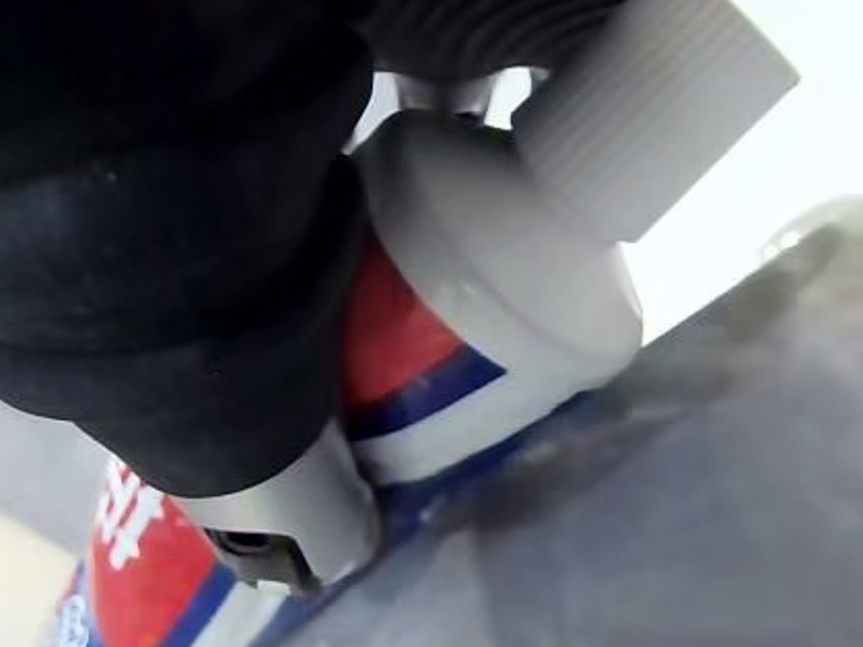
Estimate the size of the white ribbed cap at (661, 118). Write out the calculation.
Actual span ≈ 2.0 cm
Edges: (590, 47), (709, 167)
Apparent span = √((709 − 590)² + (167 − 47)²) = 169 px
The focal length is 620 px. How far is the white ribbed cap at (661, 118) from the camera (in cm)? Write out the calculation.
Distance = focal length × actual span ÷ apparent span = 620 × 2.0 ÷ 169 = 7.3 cm
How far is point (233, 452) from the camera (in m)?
0.073
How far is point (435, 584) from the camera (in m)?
0.112
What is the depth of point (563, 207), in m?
0.076
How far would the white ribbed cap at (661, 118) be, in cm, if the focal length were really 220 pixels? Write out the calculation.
Distance = focal length × actual span ÷ apparent span = 220 × 2.0 ÷ 169 = 2.6 cm
